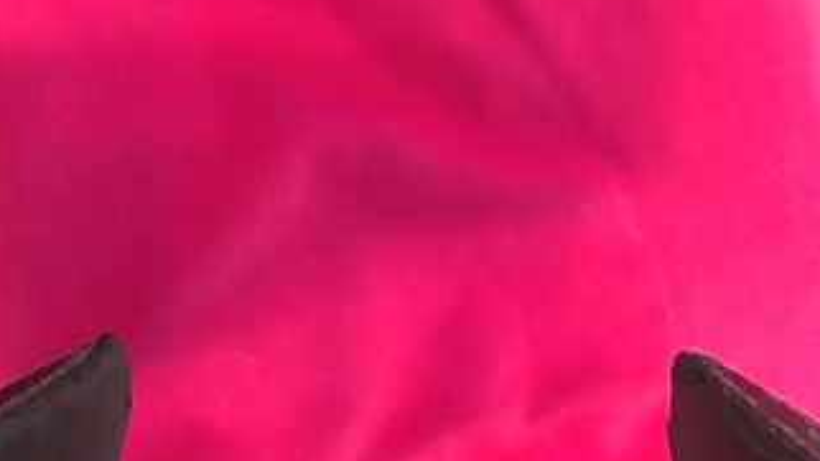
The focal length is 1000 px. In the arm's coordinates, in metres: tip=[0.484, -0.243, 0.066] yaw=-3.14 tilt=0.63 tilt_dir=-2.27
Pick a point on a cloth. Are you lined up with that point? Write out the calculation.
Cloth: at (388, 146)
Where the gripper would land if it went straight down: (302, 254)
Gap right in the picture: about 0.017 m
Gap up in the picture: about 0.019 m
Picture right, in the arm's axes = (cos(yaw), sin(yaw)) = (cos(-3.14), sin(-3.14)) = (-1.000, -0.002)
Picture up, in the arm's axes = (-sin(yaw), cos(yaw)) = (0.002, -1.000)
Move = gap right * picture right + gap up * picture up = 0.017 * (-1.000, -0.002) + 0.019 * (0.002, -1.000) = (-0.017, -0.019) m
Goal = tip + move = (0.484, -0.243) + (-0.017, -0.019) = (0.467, -0.262) m
Distance to move = sqrt((-0.017)^2 + (-0.019)^2) = 0.025 m
Lined up (within 0.02 m)? 0.025 >= 0.02, so no
